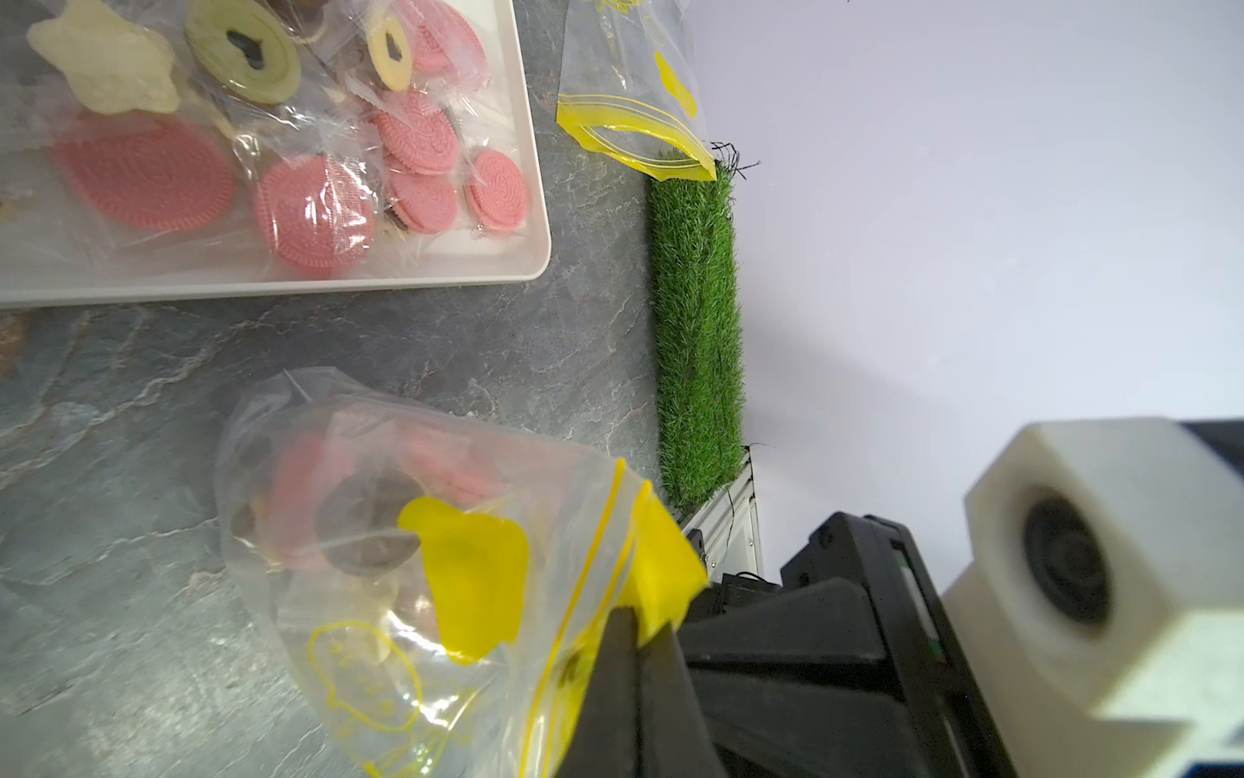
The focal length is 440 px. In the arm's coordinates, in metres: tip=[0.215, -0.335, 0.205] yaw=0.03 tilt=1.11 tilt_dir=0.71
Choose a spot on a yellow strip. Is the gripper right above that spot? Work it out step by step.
Yellow strip: at (619, 471)
Where the gripper would land: (275, 539)
Gap right in the image ≈ 0.000 m
Gap up in the image ≈ 0.032 m
Image right, in the arm's axes = (cos(yaw), sin(yaw)) = (cos(0.03), sin(0.03)) = (1.000, 0.030)
Image up, in the arm's axes = (-sin(yaw), cos(yaw)) = (-0.030, 1.000)
Move = gap right · image right + gap up · image up = 0.000 · (1.000, 0.030) + 0.032 · (-0.030, 1.000) = (-0.001, 0.032) m
Goal = tip + move = (0.215, -0.335) + (-0.001, 0.032) = (0.214, -0.303) m
Distance to move = √((-0.001)² + 0.032²) = 0.032 m
Lined up (within 0.02 m)? 0.032 ≥ 0.02, so no
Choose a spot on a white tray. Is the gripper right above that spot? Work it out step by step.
White tray: at (494, 263)
Where the gripper would land: (275, 539)
Gap right in the image ≈ 0.098 m
Gap up in the image ≈ 0.148 m
Image right, in the arm's axes = (cos(yaw), sin(yaw)) = (cos(0.03), sin(0.03)) = (1.000, 0.030)
Image up, in the arm's axes = (-sin(yaw), cos(yaw)) = (-0.030, 1.000)
Move = gap right · image right + gap up · image up = 0.098 · (1.000, 0.030) + 0.148 · (-0.030, 1.000) = (0.094, 0.151) m
Goal = tip + move = (0.215, -0.335) + (0.094, 0.151) = (0.309, -0.184) m
Distance to move = √(0.094² + 0.151²) = 0.178 m
Lined up (within 0.02 m)? 0.178 ≥ 0.02, so no
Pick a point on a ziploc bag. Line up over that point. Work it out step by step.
Ziploc bag: at (628, 109)
Where the gripper would land: (275, 539)
Gap right in the image ≈ 0.192 m
Gap up in the image ≈ 0.293 m
Image right, in the arm's axes = (cos(yaw), sin(yaw)) = (cos(0.03), sin(0.03)) = (1.000, 0.030)
Image up, in the arm's axes = (-sin(yaw), cos(yaw)) = (-0.030, 1.000)
Move = gap right · image right + gap up · image up = 0.192 · (1.000, 0.030) + 0.293 · (-0.030, 1.000) = (0.183, 0.299) m
Goal = tip + move = (0.215, -0.335) + (0.183, 0.299) = (0.398, -0.036) m
Distance to move = √(0.183² + 0.299²) = 0.351 m
Already lined up (within 0.02 m)? 0.351 ≥ 0.02, so no
